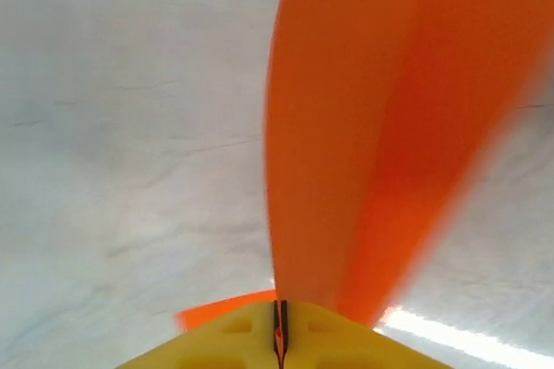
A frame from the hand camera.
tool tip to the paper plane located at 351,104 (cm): 9.7
